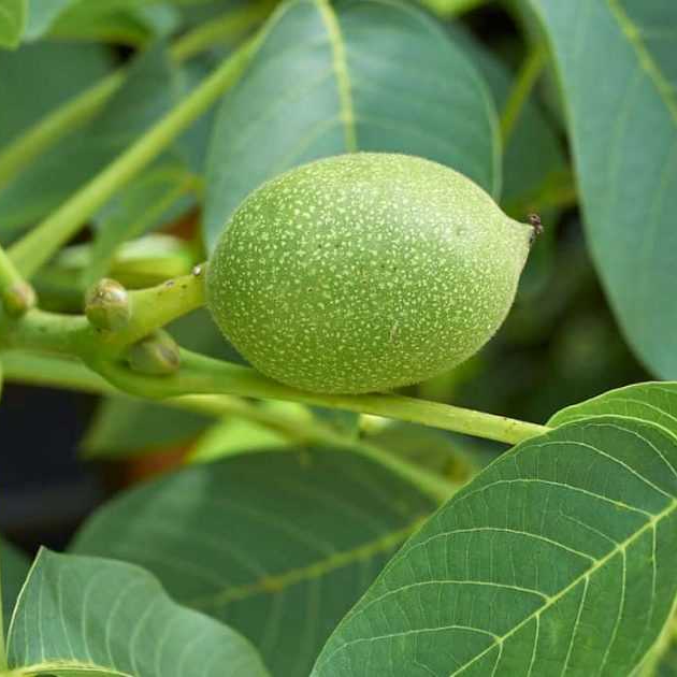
Q: Not the length, the width: how wide is the unripe walnut (cm)?
A: 3.1 cm.
Q: the depth at the sunlit leaf near (667,415) (cm)?
A: 31.8 cm.
